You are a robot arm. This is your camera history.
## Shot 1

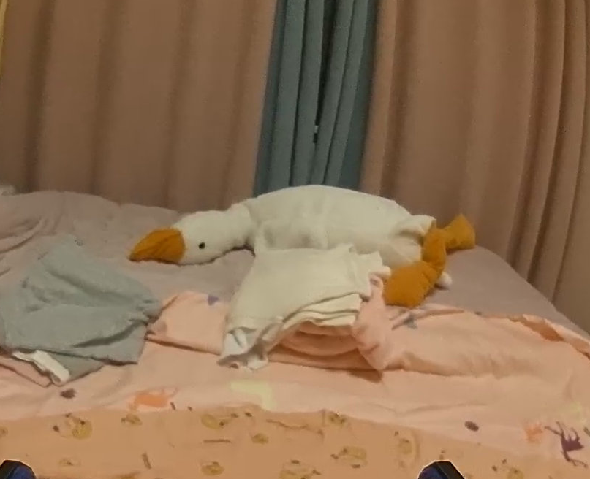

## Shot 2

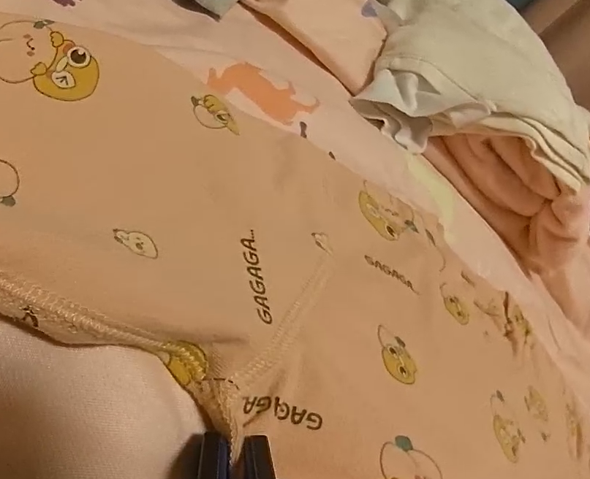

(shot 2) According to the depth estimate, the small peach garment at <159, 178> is 14 cm from the camera.
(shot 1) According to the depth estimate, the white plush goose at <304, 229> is 104 cm from the camera.
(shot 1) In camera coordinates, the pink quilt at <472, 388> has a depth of 72 cm.
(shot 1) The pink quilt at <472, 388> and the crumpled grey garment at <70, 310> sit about 70 cm from each other.
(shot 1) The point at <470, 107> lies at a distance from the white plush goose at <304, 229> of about 87 cm.
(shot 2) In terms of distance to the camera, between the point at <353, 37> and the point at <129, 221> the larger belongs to the point at <353, 37>.
